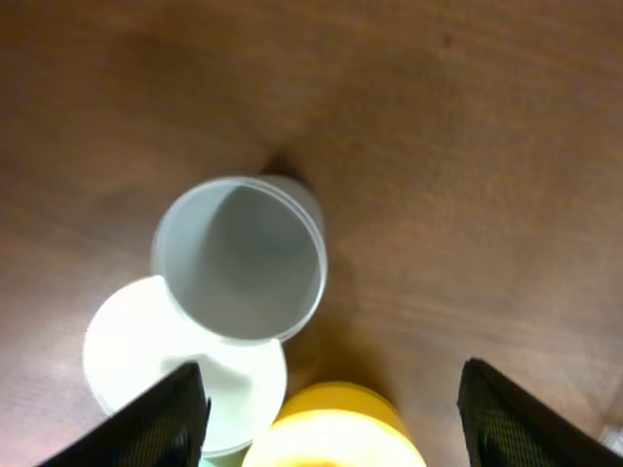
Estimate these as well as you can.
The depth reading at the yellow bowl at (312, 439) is 9.9 in.
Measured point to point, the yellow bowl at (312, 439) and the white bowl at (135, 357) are 5.2 in apart.
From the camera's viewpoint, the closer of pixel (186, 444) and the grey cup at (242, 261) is pixel (186, 444).
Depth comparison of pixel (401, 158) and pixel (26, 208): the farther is pixel (26, 208).
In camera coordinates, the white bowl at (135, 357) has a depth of 11.6 in.
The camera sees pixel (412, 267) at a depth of 10.5 in.
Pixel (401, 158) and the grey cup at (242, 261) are 4.6 in apart.
